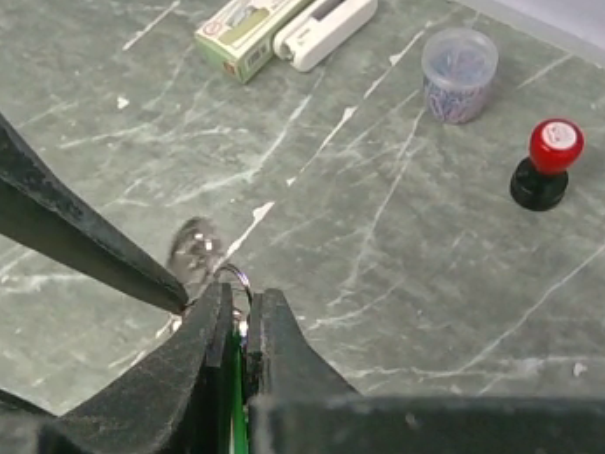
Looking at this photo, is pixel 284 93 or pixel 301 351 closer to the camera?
pixel 301 351

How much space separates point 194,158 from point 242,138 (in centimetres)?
4.4

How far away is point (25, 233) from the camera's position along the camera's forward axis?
164mm

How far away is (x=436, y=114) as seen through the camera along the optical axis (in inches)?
23.25

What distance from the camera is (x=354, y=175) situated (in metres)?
0.573

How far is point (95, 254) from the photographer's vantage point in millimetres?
158

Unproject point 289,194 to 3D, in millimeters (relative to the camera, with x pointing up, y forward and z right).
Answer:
(27, 568, -11)

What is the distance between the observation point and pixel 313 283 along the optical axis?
0.530 m

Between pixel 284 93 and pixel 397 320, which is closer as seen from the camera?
pixel 397 320

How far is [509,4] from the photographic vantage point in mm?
653

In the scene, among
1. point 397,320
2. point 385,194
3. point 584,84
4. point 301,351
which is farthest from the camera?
point 584,84

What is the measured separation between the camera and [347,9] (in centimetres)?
62.3

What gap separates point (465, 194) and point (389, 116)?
9.9 cm

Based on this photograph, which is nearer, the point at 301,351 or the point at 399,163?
the point at 301,351

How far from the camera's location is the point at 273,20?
2.007 feet

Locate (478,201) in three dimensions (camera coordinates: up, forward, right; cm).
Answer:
(2.0, 55.3, 13.9)

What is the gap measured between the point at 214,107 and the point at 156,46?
9.8 centimetres

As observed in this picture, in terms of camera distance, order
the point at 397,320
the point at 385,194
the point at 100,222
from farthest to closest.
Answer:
the point at 385,194, the point at 397,320, the point at 100,222

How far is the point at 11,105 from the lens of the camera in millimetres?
635

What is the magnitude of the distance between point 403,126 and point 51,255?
1.498 feet

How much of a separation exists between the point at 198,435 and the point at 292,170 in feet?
1.676

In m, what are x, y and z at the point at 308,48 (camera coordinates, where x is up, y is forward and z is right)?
(0.158, 0.606, 0.005)

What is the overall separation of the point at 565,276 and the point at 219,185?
281mm
